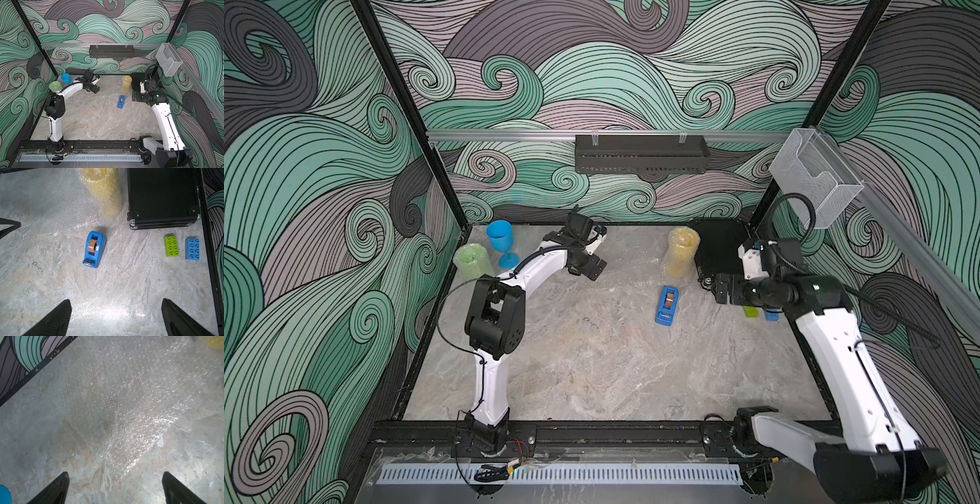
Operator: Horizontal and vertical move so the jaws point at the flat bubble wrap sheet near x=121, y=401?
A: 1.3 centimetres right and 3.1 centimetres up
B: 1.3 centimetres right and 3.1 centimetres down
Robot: A
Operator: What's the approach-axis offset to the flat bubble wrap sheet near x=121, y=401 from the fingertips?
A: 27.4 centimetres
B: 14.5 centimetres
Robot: B
